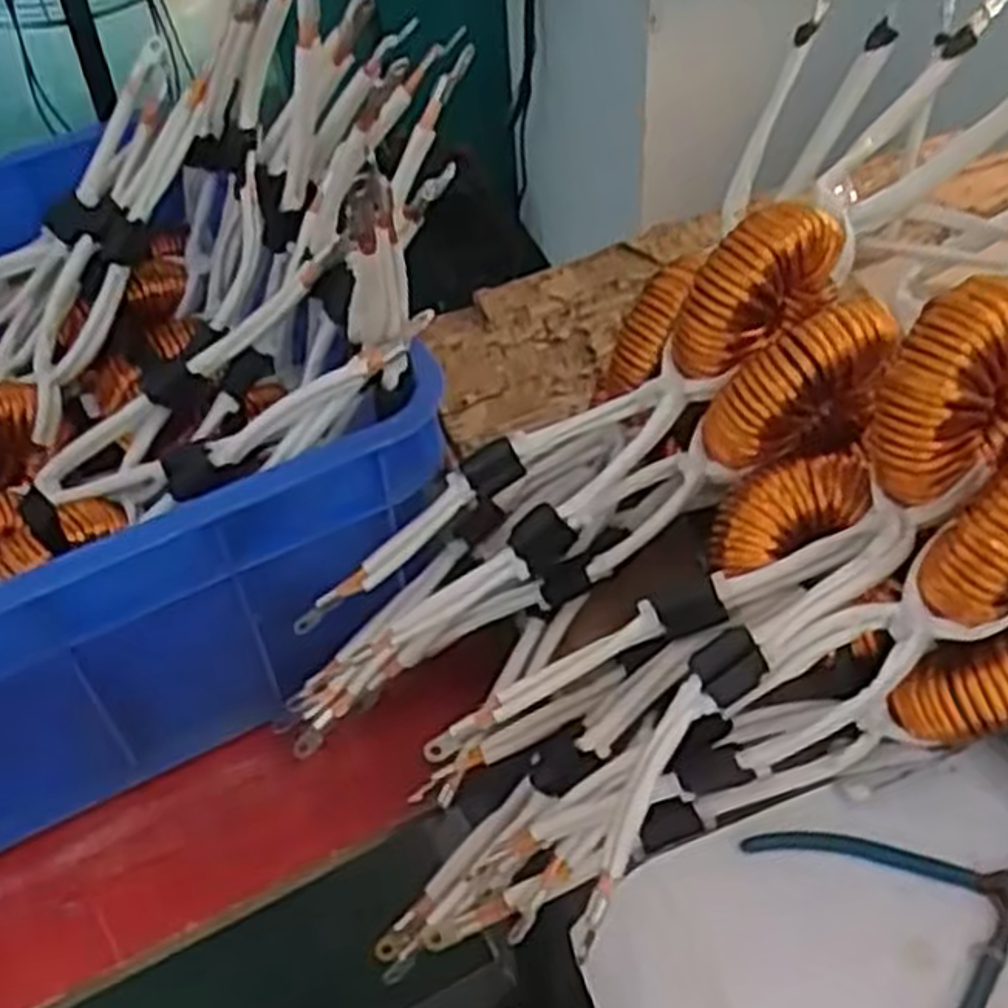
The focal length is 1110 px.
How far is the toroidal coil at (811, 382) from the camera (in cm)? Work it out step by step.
Opposite edges: (705, 452), (899, 329)
Actual span ≈ 12.0 cm
Apparent span = √((899 − 705)² + (452 − 329)²) = 230 px
Depth = focal length × actual span ÷ apparent span = 1110 × 12.0 ÷ 230 = 57.9 cm
